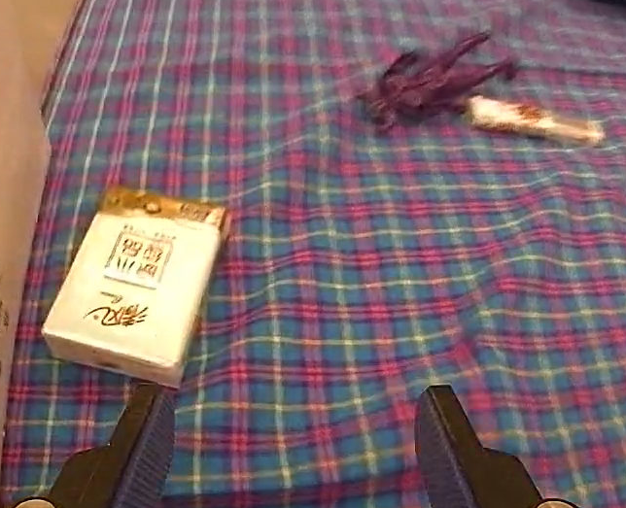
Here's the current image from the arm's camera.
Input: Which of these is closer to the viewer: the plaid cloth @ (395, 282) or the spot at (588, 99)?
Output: The plaid cloth @ (395, 282)
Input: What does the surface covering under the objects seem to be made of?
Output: It seems to be made of woven fabric.
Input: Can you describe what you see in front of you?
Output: A white and gold packet with Chinese characters lies on a patterned cloth between my gripper fingers and a purple object, which has a pale stick-like item beside it.
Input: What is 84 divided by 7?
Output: 84 divided by 7 is 12.
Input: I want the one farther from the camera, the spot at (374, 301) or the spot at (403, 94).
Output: The spot at (403, 94)
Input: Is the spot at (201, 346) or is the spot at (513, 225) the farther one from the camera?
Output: The spot at (513, 225)
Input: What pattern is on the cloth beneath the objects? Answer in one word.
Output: Plaid
